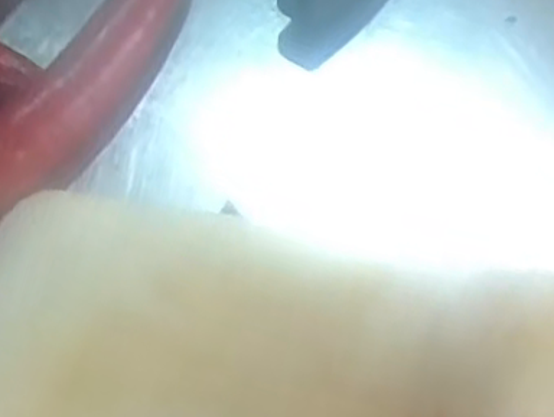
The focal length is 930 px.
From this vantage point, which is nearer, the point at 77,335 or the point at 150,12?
the point at 77,335

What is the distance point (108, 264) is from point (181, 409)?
7.6cm

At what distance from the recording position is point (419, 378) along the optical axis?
1.261ft

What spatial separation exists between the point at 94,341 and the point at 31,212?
3.11 inches

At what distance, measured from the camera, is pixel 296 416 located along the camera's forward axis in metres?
0.383

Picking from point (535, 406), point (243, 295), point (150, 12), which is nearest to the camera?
point (535, 406)

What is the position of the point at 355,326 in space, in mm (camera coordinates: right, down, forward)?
(33, 50, 397)

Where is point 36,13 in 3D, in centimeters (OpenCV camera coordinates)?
(-14.5, -11.8, 57.5)

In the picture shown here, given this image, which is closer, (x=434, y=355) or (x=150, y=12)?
(x=434, y=355)

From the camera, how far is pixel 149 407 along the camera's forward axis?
388mm

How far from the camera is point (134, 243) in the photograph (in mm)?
429

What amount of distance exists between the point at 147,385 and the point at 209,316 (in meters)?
0.038

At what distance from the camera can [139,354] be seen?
1.311ft

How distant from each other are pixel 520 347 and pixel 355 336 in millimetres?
69

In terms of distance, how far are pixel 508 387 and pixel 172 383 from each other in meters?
0.137

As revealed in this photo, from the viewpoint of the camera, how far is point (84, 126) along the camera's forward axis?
0.487 m

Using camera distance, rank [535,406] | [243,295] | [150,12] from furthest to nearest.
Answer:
[150,12] > [243,295] > [535,406]

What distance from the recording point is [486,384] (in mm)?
381

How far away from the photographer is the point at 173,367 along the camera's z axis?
396mm

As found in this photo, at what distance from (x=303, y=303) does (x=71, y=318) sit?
9.9cm

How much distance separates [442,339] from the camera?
394 millimetres

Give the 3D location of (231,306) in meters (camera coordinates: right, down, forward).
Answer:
(-0.019, 0.042, 0.410)
